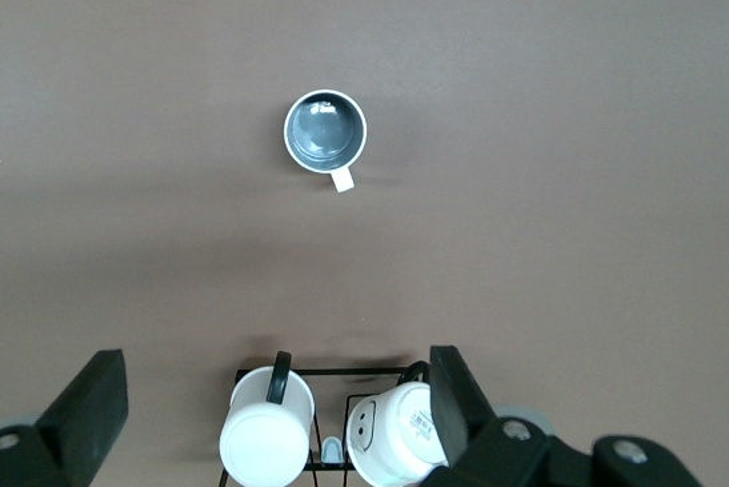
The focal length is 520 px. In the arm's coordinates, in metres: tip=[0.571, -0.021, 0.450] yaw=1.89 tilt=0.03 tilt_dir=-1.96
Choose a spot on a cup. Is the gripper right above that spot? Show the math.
Cup: pixel (325, 123)
Going straight down, the gripper lands at: (309, 183)
Error right in the picture ~ 0.020 m
Error up in the picture ~ 0.071 m
Picture right, in the arm's axes = (cos(yaw), sin(yaw)) = (cos(1.89), sin(1.89)) = (-0.314, 0.949)
Picture up, in the arm's axes = (-sin(yaw), cos(yaw)) = (-0.949, -0.314)
Move = error right * picture right + error up * picture up = 0.020 * (-0.314, 0.949) + 0.071 * (-0.949, -0.314) = (-0.074, -0.003) m
New position = tip + move = (0.571, -0.021) + (-0.074, -0.003) = (0.497, -0.024) m
Distance to move = sqrt((-0.074)**2 + (-0.003)**2) = 0.074 m
Lined up (within 0.02 m)? 0.074 >= 0.02, so no
